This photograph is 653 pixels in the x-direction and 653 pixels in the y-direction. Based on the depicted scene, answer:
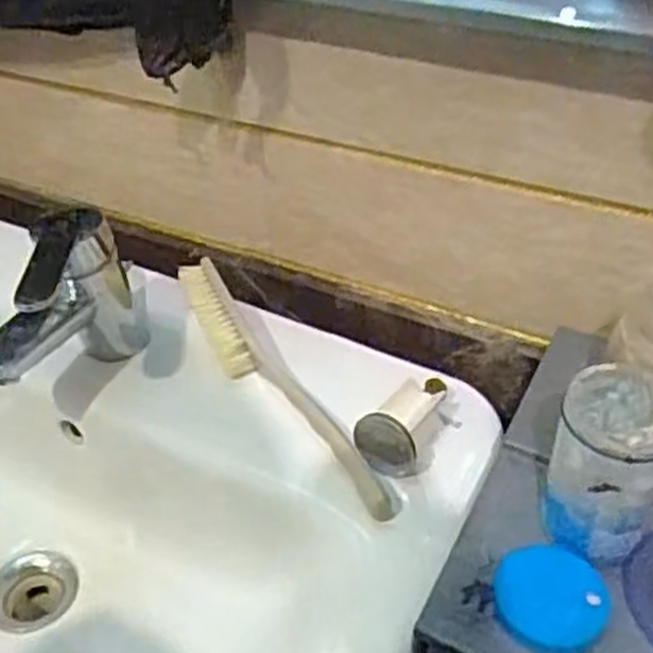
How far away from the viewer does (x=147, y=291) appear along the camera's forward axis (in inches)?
25.15

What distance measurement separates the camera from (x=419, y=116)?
1.695 feet

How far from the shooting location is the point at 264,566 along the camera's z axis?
0.528 meters

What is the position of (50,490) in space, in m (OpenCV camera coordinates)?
(-0.204, 0.121, 0.624)

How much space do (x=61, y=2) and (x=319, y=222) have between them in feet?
0.772

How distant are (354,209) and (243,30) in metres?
0.143

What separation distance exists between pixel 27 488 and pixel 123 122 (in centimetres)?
29.1

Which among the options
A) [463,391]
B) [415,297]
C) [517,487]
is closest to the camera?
[517,487]

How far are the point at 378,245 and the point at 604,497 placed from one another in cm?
27.7

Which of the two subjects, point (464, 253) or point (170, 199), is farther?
point (170, 199)

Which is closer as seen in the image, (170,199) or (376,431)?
(376,431)

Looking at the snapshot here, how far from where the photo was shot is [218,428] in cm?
54.3

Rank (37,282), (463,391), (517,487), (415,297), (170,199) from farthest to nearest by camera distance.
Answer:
1. (170,199)
2. (415,297)
3. (463,391)
4. (37,282)
5. (517,487)

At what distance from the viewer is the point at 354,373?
583mm

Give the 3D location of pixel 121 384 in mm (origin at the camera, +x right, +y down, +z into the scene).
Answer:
(-139, 40, 571)

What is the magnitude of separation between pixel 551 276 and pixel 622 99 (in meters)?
0.130

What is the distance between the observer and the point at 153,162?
66.7 centimetres

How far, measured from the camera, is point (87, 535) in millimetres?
620

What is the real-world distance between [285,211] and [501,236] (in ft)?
0.559

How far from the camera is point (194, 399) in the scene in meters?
0.559

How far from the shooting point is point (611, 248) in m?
0.519

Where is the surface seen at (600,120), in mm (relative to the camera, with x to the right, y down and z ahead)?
(151, -114, 473)

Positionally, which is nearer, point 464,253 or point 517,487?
point 517,487
